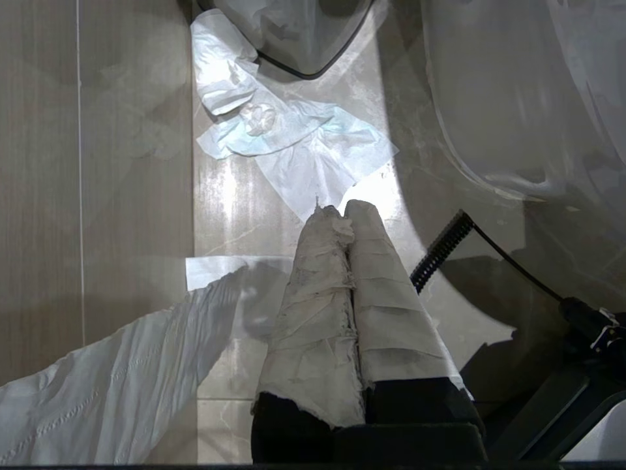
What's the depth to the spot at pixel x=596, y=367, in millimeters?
387 mm
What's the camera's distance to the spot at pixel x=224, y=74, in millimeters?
548 mm
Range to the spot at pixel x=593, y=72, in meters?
0.235 m
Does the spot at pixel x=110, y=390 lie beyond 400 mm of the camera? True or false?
false
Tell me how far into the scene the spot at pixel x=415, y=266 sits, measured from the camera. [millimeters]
587 mm
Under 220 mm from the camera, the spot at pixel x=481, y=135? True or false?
false
